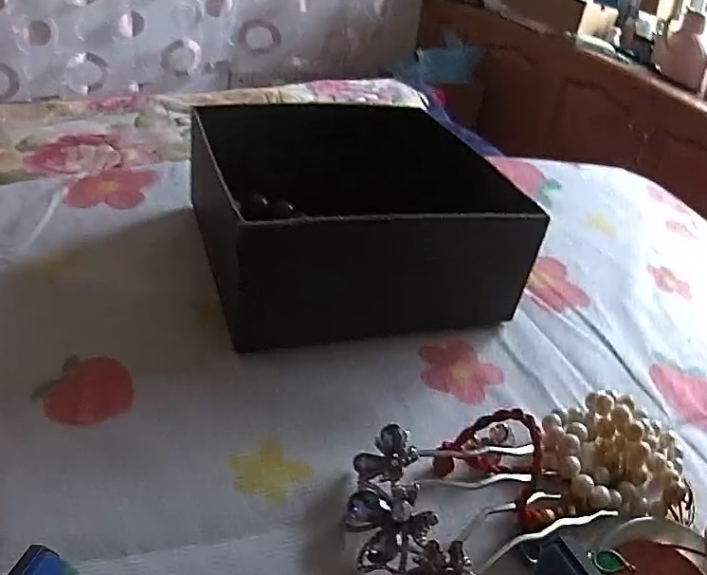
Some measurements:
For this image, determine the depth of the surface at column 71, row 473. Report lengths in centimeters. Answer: The camera is 16.1 cm from the surface at column 71, row 473.
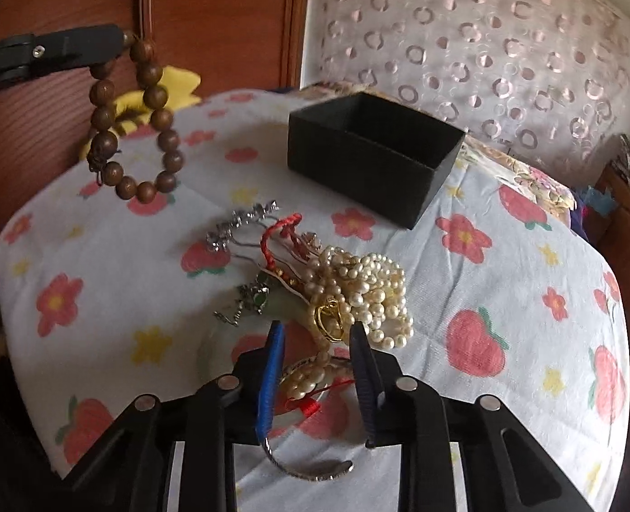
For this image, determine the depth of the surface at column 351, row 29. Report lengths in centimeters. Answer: The camera is 156.2 cm from the surface at column 351, row 29.
